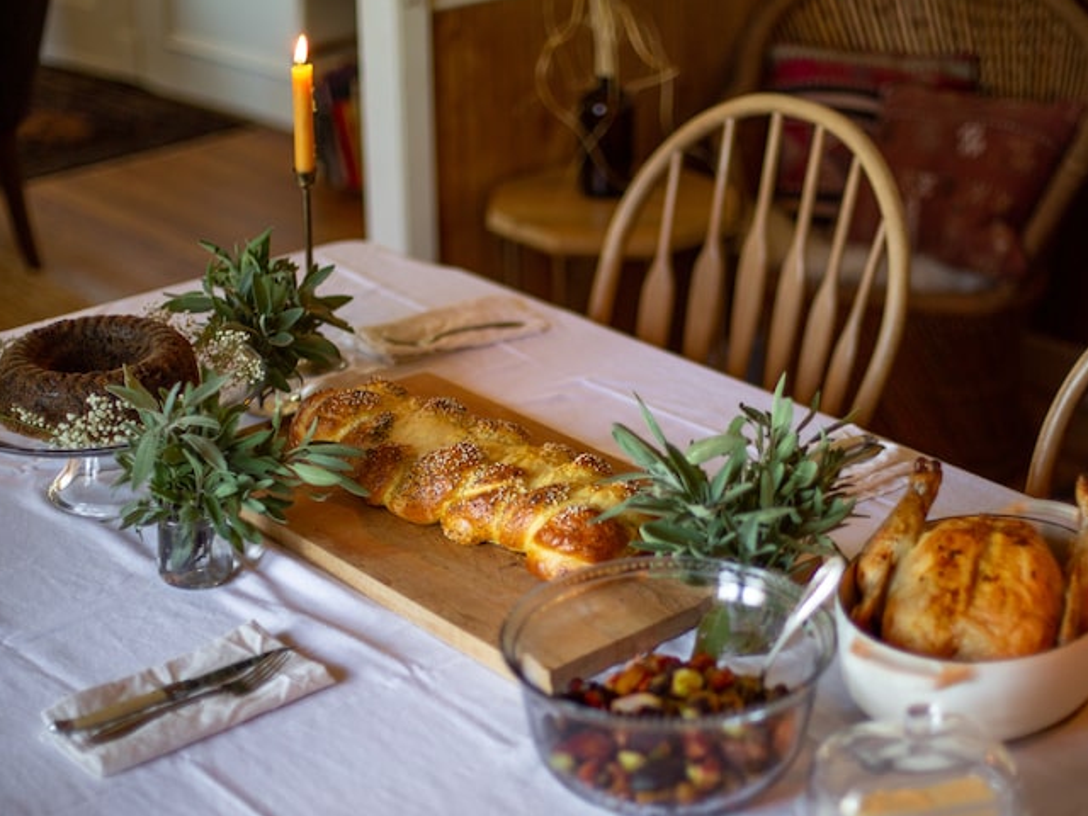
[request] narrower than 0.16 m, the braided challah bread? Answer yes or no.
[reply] yes
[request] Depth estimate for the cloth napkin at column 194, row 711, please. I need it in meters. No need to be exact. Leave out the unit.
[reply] 2.0
